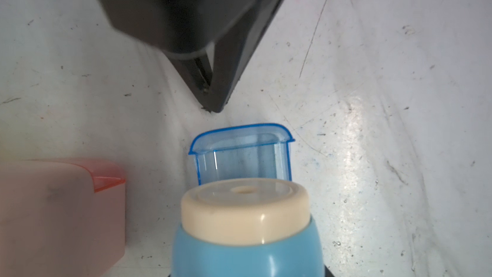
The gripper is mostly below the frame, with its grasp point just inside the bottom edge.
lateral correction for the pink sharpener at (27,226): left
